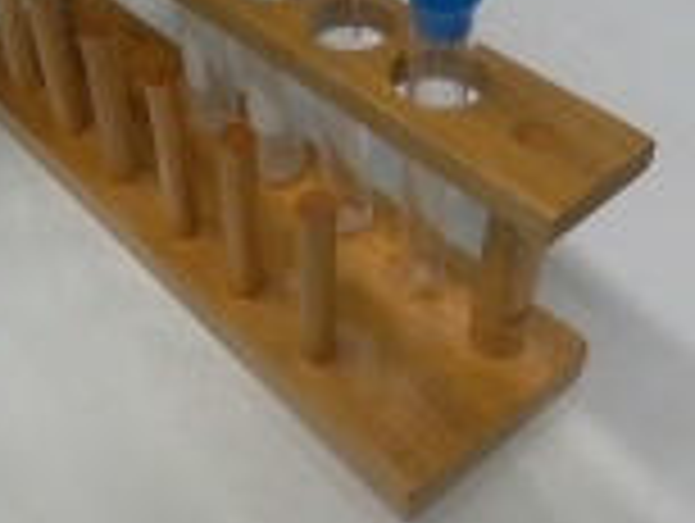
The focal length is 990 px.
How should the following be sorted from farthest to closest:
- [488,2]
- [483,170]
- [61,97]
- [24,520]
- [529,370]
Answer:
[488,2] → [61,97] → [529,370] → [24,520] → [483,170]

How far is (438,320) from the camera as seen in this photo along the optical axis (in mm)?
276

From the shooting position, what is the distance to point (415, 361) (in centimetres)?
26.7

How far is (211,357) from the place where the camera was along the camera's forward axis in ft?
0.93

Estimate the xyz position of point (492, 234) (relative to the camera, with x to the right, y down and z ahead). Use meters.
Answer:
(0.033, -0.007, 0.240)

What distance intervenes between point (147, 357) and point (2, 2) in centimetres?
12.6

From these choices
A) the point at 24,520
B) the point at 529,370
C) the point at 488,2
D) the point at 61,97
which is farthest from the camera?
the point at 488,2

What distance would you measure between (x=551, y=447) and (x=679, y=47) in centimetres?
18.4

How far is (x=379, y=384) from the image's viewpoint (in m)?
0.26

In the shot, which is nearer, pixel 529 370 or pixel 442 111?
pixel 442 111

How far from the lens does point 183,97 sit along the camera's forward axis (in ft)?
0.85

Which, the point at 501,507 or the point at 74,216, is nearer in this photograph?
the point at 501,507

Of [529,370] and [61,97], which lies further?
[61,97]

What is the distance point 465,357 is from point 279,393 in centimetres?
5.0

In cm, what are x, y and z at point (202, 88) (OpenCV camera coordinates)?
(-4.8, -5.6, 31.7)

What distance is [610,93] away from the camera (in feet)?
1.21

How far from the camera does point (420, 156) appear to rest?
0.23 meters

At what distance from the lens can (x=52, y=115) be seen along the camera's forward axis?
328 mm

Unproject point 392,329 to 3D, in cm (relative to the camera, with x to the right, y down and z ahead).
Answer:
(1.1, 1.8, 27.3)

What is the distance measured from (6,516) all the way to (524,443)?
135 mm

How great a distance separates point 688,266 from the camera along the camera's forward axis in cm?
31.5

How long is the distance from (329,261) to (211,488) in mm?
68

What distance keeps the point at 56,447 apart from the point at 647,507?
0.15 metres
